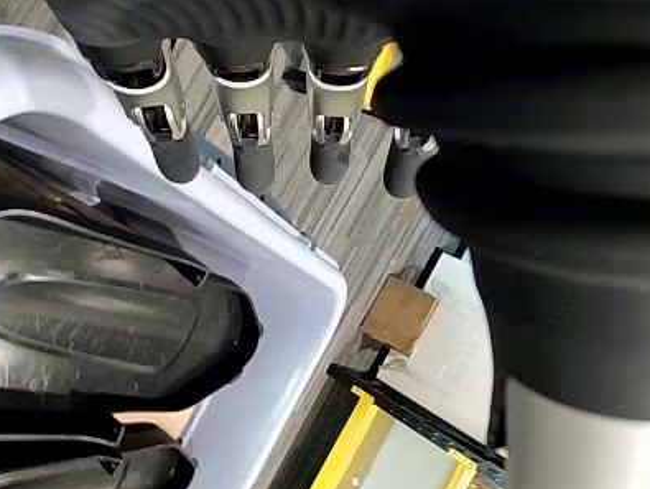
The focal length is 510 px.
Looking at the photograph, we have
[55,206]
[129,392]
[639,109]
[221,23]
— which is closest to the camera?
[639,109]

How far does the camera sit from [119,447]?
1.090ft

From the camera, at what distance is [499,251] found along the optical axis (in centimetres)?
6.4

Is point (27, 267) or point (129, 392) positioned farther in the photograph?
point (129, 392)

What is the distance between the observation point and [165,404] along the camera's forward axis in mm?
384

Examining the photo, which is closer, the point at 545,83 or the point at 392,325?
the point at 545,83

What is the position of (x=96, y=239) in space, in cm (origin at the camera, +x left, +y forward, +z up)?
(13.3, 29.0, 0.3)

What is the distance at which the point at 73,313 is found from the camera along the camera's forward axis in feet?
0.991

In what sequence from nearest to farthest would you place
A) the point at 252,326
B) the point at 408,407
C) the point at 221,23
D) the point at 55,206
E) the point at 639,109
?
the point at 639,109
the point at 221,23
the point at 55,206
the point at 252,326
the point at 408,407

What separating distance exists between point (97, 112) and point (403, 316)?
1.594 metres

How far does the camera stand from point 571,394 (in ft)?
0.216

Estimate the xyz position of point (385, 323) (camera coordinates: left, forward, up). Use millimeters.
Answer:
(-202, 1731, -268)

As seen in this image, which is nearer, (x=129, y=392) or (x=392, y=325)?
(x=129, y=392)

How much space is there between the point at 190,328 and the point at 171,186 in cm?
16.7

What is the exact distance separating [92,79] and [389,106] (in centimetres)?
16.6

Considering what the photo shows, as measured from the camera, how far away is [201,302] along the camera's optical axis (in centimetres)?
38.7

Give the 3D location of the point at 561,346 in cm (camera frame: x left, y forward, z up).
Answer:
(-2.8, 6.4, -1.2)

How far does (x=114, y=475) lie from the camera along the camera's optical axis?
359 millimetres

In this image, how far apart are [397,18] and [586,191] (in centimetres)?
2.8

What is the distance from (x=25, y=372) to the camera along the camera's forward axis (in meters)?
0.288

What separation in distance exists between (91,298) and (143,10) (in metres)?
0.262

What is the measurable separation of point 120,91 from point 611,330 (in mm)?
118

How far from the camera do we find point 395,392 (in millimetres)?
1690
